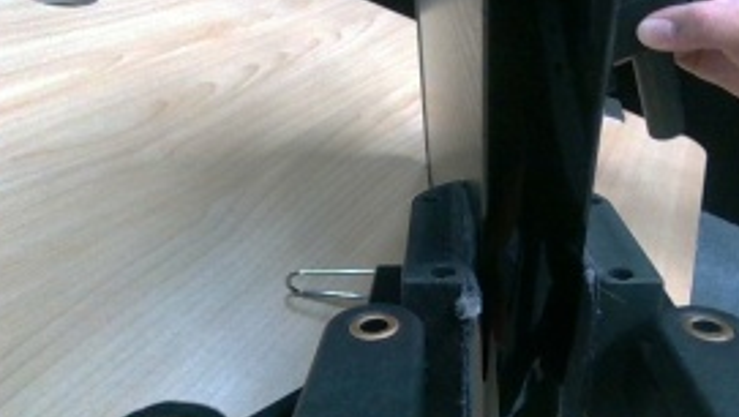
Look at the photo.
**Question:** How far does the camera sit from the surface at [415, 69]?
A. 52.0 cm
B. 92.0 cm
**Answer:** A.

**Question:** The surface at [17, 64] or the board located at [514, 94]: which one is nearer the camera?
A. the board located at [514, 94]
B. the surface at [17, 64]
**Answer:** A.

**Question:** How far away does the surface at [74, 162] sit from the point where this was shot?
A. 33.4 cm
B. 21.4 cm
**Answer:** A.

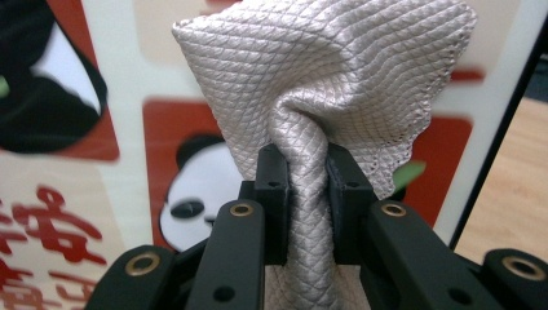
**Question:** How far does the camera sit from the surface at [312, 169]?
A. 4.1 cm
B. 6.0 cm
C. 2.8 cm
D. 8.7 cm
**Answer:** D.

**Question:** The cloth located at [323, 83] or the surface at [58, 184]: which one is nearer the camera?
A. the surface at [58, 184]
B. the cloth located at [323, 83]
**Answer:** B.

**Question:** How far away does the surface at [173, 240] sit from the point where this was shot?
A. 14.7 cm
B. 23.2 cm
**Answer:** A.

